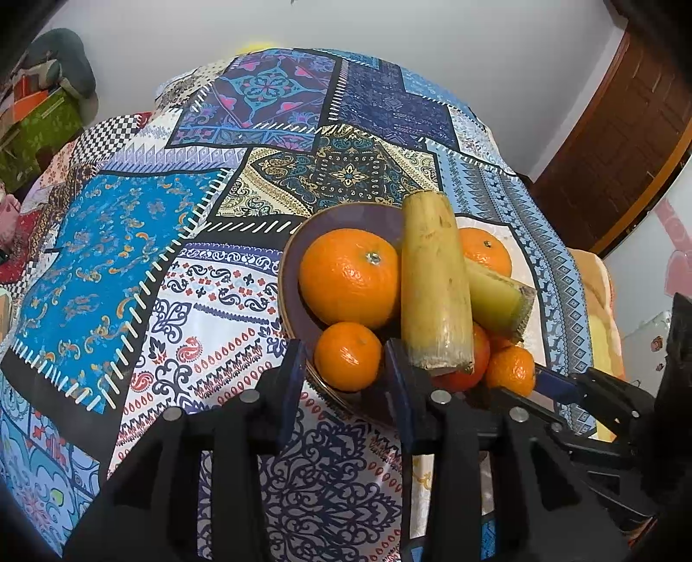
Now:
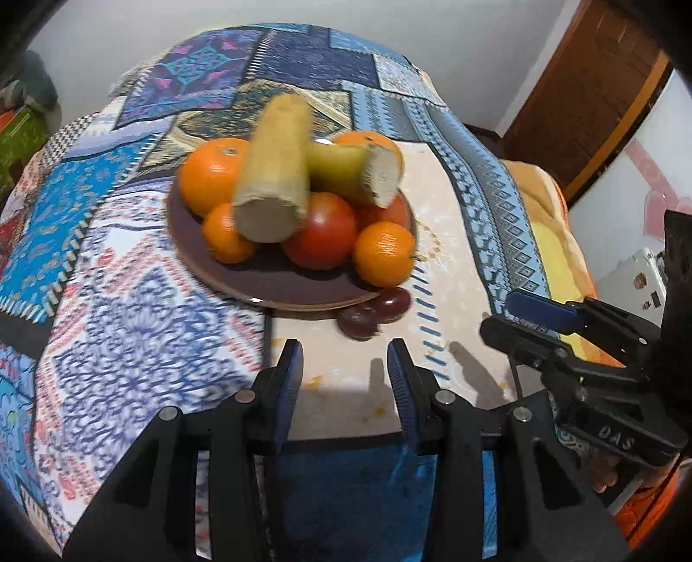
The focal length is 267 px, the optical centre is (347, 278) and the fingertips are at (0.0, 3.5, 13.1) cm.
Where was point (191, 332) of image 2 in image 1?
[327, 457]
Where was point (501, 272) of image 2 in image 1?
[564, 369]
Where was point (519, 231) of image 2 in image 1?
[580, 328]
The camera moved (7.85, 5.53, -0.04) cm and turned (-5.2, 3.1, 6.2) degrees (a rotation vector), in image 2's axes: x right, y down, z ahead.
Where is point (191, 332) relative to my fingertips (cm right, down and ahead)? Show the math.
In image 1: (327, 457)
Lens distortion: too large to triangulate
Estimated depth ~ 12.6 cm
Right of the camera ~ -8.5 cm
Down from the camera ~ 2.9 cm
From the fingertips = (right, down, depth) - fingertips = (-8.5, 2.9, 12.6) - (0.0, 3.5, 13.1) = (-8.5, -0.6, -0.5) cm
If I closed now, would that point be between the fingertips? no
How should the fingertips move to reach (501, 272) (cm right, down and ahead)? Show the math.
In image 1: (564, 369)
Lens distortion: too large to triangulate
Estimated depth ~ 20.9 cm
Right of the camera ~ 13.8 cm
Down from the camera ~ -0.6 cm
From the fingertips = (right, down, depth) - fingertips = (13.8, -0.6, 20.9) - (0.0, 3.5, 13.1) = (13.8, -4.1, 7.8) cm
If I closed now, would that point be between the fingertips? no
